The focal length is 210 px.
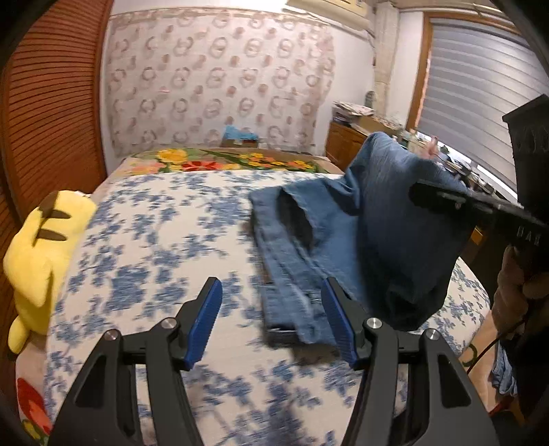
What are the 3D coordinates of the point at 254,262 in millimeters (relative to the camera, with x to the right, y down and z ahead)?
(-22, 41, 245)

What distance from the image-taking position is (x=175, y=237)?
0.256 meters

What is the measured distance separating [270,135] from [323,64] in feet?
3.255

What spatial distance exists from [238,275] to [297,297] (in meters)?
0.072

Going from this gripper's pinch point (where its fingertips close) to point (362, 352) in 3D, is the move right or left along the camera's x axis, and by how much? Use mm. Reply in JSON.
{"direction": "right", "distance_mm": 33}

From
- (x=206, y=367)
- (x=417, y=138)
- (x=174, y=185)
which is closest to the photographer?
(x=206, y=367)

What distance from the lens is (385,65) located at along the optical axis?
1.459 meters

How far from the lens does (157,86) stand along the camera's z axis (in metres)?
1.401

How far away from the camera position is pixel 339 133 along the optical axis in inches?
79.81

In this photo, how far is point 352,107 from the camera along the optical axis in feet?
5.898

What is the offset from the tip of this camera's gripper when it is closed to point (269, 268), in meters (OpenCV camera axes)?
(-0.003, 0.007, 0.088)

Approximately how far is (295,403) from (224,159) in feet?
4.223

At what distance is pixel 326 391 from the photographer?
136 millimetres

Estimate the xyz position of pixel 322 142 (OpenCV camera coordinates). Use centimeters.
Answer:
(57.7, -99.1, 226.3)

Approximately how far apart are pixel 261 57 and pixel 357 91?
117.1 cm

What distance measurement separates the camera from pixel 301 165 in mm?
1341

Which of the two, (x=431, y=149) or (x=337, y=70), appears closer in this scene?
(x=431, y=149)

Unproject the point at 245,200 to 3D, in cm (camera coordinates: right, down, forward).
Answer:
(-4.5, -4.6, 35.0)

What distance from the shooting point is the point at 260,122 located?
1.944m

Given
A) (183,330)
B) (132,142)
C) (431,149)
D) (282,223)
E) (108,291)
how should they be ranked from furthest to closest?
(132,142), (431,149), (282,223), (108,291), (183,330)

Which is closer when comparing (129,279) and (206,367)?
(206,367)

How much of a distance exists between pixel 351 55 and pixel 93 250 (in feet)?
8.733

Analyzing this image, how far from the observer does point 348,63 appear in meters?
1.704

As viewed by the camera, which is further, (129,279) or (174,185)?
(174,185)

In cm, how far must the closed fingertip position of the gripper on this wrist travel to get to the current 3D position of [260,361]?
8.4

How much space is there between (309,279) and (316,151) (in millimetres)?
2354

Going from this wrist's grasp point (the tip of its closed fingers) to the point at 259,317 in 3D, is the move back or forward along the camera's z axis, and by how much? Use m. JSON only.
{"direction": "forward", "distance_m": 0.059}
